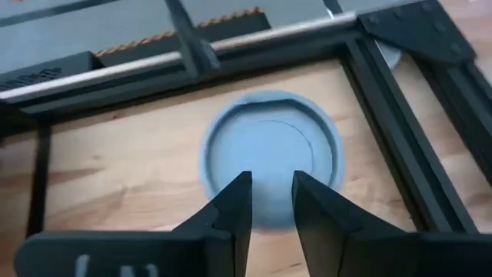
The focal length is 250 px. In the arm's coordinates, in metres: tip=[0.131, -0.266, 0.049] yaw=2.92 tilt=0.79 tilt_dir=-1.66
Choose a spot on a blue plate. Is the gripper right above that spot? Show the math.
Blue plate: pixel (269, 146)
Going straight down, the gripper lands at: (275, 191)
Offset right in the image ≈ -0.002 m
Offset up in the image ≈ 0.023 m
Image right, in the arm's axes = (cos(yaw), sin(yaw)) = (cos(2.92), sin(2.92)) = (-0.976, 0.220)
Image up, in the arm's axes = (-sin(yaw), cos(yaw)) = (-0.220, -0.976)
Move = offset right × image right + offset up × image up = -0.002 × (-0.976, 0.220) + 0.023 × (-0.220, -0.976) = (-0.003, -0.023) m
Target = tip + move = (0.131, -0.266) + (-0.003, -0.023) = (0.128, -0.289) m
Length of the move = √((-0.003)² + (-0.023)²) = 0.023 m
Lined up (within 0.02 m)? 0.023 ≥ 0.02, so no
